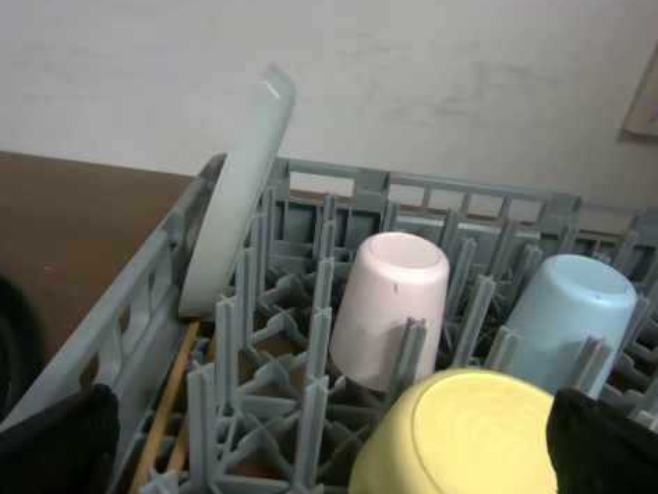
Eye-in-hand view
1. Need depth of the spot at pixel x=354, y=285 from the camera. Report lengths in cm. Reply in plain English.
It's 28.5 centimeters away.
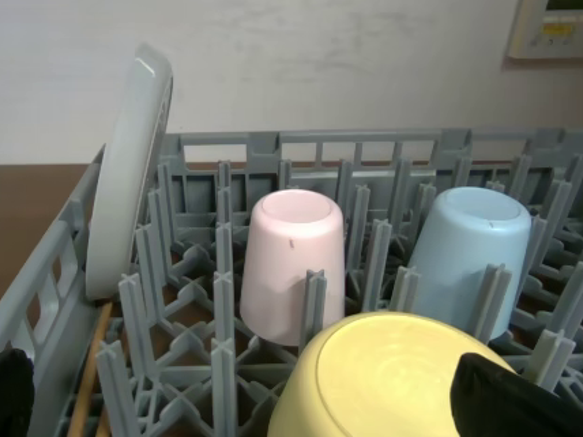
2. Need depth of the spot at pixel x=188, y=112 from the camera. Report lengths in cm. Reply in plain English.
It's 58.4 centimeters away.
